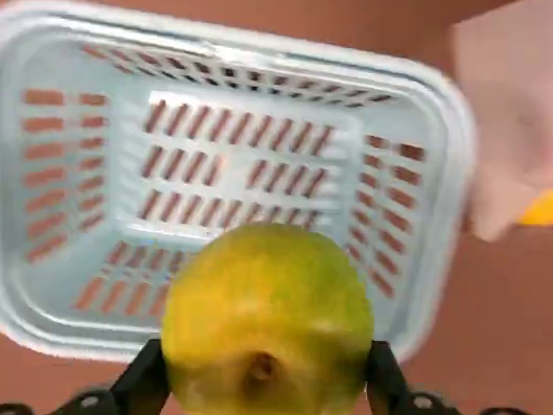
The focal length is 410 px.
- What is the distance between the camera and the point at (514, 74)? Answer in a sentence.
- The camera is 315 mm from the point at (514, 74).
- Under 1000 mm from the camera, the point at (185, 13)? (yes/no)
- yes
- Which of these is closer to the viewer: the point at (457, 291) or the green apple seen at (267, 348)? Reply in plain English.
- The green apple seen at (267, 348), by the look of it.
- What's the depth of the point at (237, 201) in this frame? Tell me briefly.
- Looks like 454 mm.
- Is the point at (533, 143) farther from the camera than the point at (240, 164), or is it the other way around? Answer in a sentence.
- I'd go with the point at (240, 164).
